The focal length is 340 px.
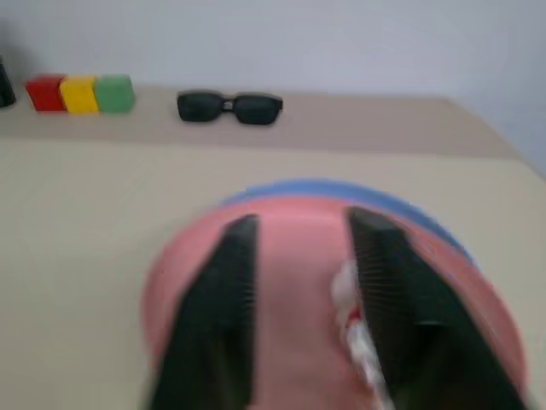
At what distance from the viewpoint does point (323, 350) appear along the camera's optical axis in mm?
171

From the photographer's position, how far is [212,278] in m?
0.067

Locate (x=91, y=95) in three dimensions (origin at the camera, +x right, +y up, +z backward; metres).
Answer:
(-0.246, 0.153, -0.460)

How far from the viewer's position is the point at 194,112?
45.4 cm

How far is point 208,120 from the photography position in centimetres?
46.0

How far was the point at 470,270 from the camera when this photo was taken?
0.205 m

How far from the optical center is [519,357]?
160 mm

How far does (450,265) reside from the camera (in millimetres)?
212

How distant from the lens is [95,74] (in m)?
0.550

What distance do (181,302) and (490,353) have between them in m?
0.055

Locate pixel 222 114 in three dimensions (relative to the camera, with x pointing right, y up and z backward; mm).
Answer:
(-68, 131, -486)

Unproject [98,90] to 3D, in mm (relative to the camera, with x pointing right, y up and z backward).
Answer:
(-235, 158, -458)

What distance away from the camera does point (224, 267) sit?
0.069 metres

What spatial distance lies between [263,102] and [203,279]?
422 millimetres
